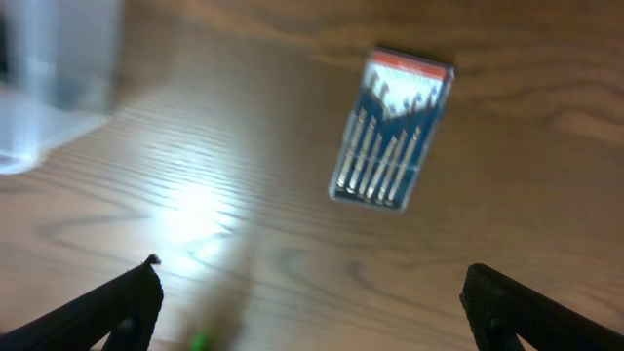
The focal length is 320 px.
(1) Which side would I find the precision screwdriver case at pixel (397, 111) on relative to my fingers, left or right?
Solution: right
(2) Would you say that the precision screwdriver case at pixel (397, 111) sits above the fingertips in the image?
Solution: yes
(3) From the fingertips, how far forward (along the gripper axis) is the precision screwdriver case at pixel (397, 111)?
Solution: 19.6 cm
